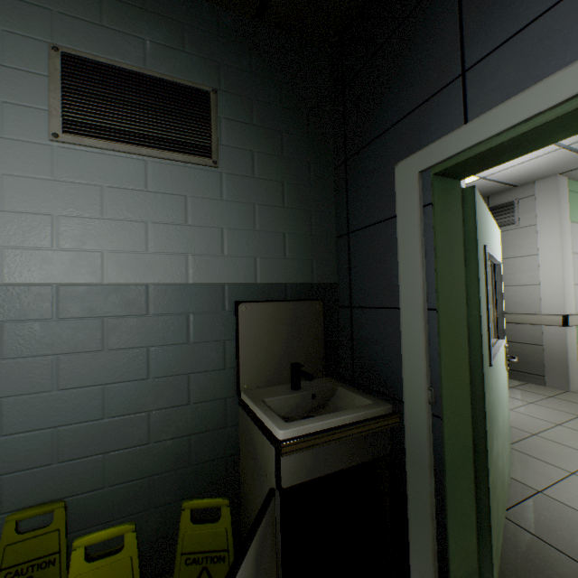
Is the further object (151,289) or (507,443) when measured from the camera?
(507,443)

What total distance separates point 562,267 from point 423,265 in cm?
462

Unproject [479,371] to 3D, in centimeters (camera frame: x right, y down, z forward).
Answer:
(94, 41, 143)

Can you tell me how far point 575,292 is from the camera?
457cm

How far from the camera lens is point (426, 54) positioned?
4.44 ft

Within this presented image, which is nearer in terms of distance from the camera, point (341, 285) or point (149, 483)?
point (149, 483)

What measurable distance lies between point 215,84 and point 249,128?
30 centimetres

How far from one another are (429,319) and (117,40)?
213 cm

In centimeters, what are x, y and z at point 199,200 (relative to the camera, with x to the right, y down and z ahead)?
(-52, -51, 166)

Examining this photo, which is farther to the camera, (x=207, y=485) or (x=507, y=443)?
(x=507, y=443)

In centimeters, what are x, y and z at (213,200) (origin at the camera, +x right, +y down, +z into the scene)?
(-44, -52, 169)

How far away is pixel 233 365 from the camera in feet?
5.59

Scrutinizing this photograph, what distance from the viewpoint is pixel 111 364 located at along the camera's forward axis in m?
1.45

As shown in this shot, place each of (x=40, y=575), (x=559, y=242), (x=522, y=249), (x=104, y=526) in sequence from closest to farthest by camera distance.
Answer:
1. (x=40, y=575)
2. (x=104, y=526)
3. (x=559, y=242)
4. (x=522, y=249)

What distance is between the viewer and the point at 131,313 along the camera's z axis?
1492mm

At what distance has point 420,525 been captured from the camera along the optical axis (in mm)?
1389

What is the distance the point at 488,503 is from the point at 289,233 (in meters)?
1.78

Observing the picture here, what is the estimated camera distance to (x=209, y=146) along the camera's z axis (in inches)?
66.4

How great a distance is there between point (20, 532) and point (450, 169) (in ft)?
8.07

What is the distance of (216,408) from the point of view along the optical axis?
5.42ft

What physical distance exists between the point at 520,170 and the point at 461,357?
4.36 meters

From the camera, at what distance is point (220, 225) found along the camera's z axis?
5.59 feet

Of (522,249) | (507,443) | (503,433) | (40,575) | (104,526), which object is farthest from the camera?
(522,249)
